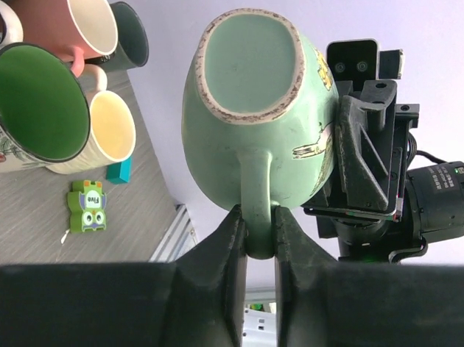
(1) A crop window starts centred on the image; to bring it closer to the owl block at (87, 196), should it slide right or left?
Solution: left
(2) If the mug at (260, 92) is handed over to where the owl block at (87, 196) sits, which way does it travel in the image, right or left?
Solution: left
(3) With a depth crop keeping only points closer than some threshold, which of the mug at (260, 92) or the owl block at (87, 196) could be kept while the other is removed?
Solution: the mug
